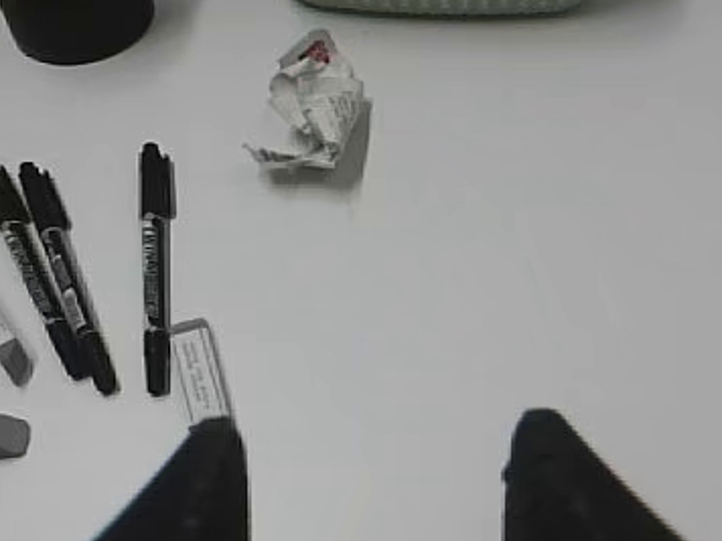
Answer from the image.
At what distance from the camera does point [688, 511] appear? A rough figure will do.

~34 cm

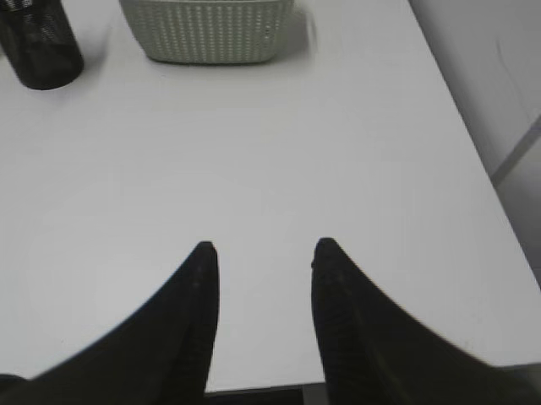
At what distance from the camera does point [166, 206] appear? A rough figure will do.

~39 cm

